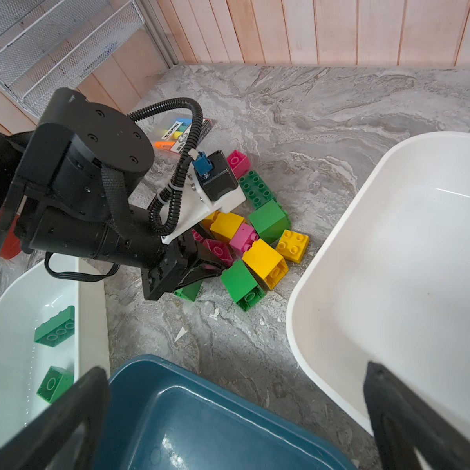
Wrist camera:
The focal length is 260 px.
1. Gripper should close in on the dark teal plastic tub @ (x=179, y=423). Down or up in the image?
down
2. If I jog the gripper right, will it be heading away from the dark teal plastic tub @ (x=179, y=423)? Write 1 for yes and 0 for no.
1
3. Should the gripper translate right or left in the image frame to increase separation from the bright green square brick @ (x=242, y=286)?
left
4. Would advancing the gripper 4 cm along its pointing direction carry the fingertips beyond the point level with the dark teal plastic tub @ (x=179, y=423)? Write 1 for yes and 0 for no.
0
